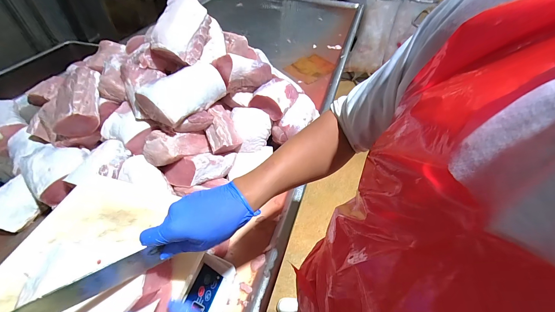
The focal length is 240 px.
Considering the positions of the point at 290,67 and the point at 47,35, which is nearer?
the point at 290,67

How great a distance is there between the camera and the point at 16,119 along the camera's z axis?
2.763 feet

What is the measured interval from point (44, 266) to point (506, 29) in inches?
22.73

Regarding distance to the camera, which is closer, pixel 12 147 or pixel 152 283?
pixel 152 283

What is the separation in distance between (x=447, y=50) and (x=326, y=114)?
8.44 inches

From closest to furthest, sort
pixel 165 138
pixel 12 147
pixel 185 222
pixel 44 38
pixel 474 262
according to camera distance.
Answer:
pixel 474 262 → pixel 185 222 → pixel 165 138 → pixel 12 147 → pixel 44 38

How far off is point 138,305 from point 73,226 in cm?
23.1

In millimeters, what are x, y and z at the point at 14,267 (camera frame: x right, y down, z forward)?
(-436, 185, 406)

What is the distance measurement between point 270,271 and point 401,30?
8.655 ft

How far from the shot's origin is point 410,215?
19.3 centimetres

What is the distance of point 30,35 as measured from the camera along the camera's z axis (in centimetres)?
198.8

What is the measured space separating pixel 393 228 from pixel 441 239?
42 millimetres

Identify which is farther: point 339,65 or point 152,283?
point 339,65

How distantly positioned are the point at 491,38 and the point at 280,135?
60.9 centimetres

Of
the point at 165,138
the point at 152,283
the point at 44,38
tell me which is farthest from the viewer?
the point at 44,38

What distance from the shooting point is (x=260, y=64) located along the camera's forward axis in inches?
30.59

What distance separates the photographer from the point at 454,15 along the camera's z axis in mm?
198

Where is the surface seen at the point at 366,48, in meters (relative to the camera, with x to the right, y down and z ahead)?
(0.876, -1.053, 2.408)

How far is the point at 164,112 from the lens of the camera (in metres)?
0.59

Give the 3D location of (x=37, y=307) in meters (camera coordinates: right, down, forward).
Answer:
(-0.242, 0.152, 0.247)

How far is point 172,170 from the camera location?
626mm

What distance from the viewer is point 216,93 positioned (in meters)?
0.68

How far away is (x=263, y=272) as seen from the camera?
539 mm
